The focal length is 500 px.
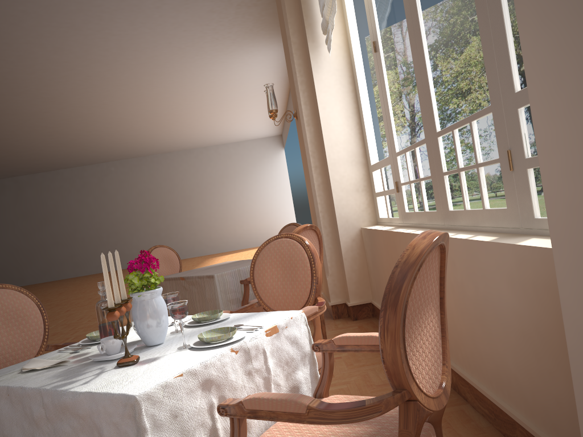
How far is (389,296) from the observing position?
1034 mm

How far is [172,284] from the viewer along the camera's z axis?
399 cm

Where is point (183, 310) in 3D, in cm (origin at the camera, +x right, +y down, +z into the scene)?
(-31, 25, 147)

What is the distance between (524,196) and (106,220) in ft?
60.7

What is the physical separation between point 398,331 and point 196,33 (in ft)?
25.2

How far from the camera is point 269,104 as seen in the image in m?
4.72

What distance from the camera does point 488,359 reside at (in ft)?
6.73

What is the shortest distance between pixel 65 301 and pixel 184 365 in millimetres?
10014

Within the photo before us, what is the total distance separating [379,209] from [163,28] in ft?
16.0

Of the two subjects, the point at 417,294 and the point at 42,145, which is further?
the point at 42,145

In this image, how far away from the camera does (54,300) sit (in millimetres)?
10881

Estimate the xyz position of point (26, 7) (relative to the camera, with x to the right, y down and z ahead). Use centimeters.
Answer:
(-320, -263, 609)

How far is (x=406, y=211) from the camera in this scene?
347cm

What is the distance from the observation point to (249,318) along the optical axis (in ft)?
5.84

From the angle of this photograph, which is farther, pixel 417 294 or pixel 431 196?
pixel 431 196

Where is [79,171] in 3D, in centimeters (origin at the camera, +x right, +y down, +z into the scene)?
(-782, -196, 1861)

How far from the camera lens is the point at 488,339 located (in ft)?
6.63

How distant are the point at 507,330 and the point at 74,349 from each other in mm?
1523

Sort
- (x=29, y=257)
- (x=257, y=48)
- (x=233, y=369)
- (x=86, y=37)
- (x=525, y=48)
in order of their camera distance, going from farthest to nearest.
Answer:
(x=29, y=257) → (x=257, y=48) → (x=86, y=37) → (x=233, y=369) → (x=525, y=48)

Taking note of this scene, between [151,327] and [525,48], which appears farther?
[151,327]

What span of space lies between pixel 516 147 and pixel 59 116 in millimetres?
11347

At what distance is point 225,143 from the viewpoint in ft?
61.8

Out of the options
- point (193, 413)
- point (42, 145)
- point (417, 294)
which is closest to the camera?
point (417, 294)
